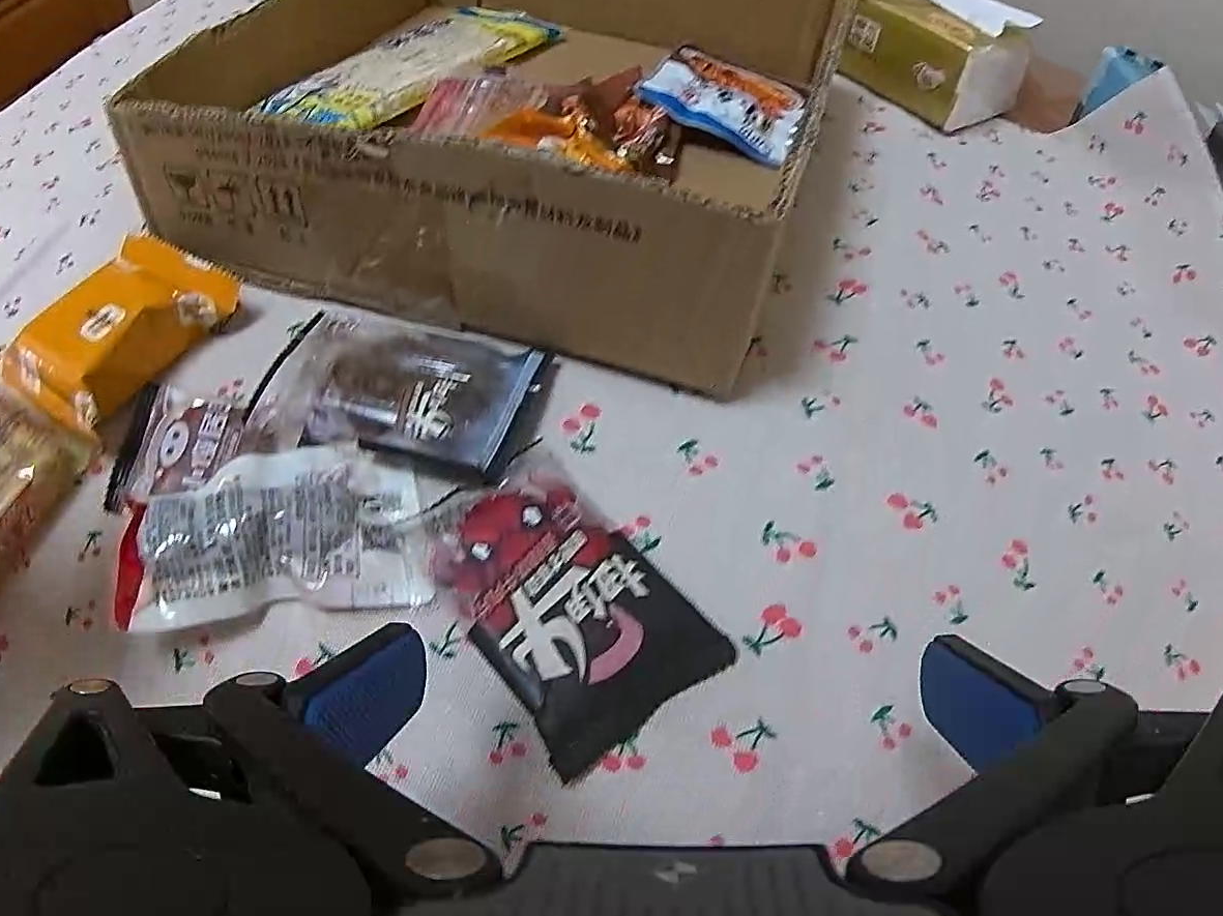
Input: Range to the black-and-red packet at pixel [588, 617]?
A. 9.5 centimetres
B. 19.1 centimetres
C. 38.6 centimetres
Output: B
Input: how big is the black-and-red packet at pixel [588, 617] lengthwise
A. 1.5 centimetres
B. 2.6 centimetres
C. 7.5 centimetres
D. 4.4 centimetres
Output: C
